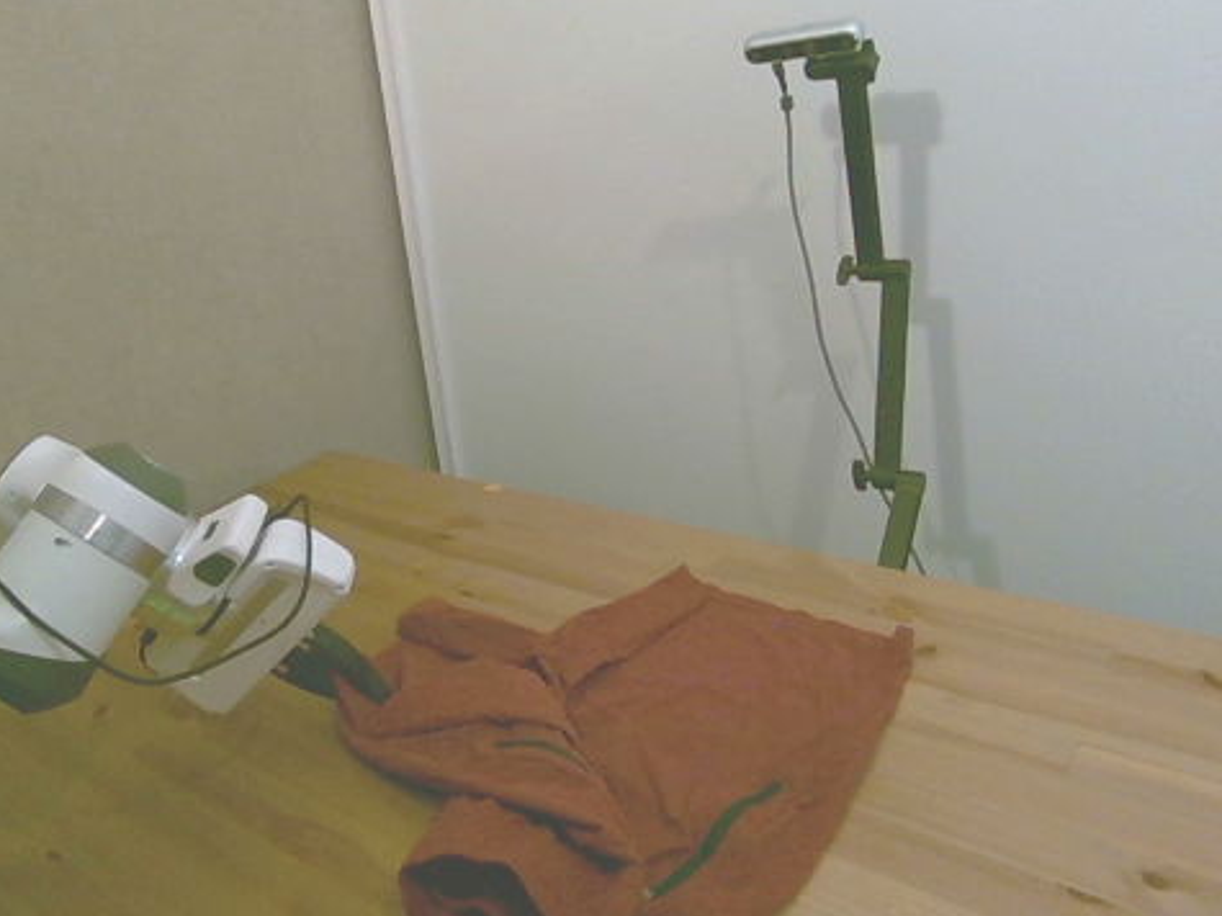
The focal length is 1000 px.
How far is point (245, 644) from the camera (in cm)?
80.1
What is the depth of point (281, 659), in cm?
81.6
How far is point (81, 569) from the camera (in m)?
0.646
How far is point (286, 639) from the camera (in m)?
0.795
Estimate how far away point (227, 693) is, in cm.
83.0
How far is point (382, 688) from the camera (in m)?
0.831
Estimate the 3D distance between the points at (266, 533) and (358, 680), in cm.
15.4
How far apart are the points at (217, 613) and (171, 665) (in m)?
0.087
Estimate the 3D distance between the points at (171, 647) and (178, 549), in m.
0.106
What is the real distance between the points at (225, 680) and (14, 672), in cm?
23.0
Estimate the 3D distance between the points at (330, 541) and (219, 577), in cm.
8.7
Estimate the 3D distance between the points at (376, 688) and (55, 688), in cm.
27.2
